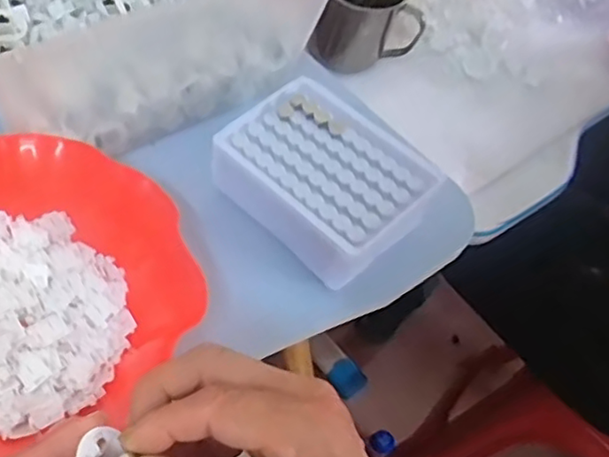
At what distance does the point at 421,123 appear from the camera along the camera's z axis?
65.6cm

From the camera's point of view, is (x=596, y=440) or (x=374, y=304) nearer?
(x=374, y=304)

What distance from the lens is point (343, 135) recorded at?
18.34 inches

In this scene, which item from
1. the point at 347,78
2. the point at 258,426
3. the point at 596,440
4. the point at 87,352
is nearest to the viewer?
the point at 258,426

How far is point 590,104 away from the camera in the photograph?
735 mm

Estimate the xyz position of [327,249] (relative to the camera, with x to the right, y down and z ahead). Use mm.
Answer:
(11, 15, 420)

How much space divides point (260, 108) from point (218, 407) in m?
0.286

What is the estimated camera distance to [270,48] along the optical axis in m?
0.526

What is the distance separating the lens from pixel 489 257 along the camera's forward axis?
2.687 feet

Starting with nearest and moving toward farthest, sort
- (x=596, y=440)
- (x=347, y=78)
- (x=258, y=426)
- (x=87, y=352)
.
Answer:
1. (x=258, y=426)
2. (x=87, y=352)
3. (x=347, y=78)
4. (x=596, y=440)

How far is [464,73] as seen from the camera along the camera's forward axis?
70.5 cm

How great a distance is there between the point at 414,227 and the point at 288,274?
103 millimetres

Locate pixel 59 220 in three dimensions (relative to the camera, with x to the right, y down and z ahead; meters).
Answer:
(-0.172, -0.006, 0.417)

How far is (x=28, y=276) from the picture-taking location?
398mm

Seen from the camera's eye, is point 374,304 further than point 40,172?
Yes

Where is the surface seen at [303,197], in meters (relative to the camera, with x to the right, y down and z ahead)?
(-0.005, -0.019, 0.427)

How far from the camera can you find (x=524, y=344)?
832 millimetres

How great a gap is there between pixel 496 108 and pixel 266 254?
1.104 feet

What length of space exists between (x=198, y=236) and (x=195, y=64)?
0.133 meters

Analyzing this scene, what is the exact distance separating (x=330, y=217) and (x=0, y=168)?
22.6cm

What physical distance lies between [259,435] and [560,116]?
575mm

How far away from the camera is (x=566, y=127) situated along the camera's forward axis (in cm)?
70.4

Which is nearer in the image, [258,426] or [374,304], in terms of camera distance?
[258,426]
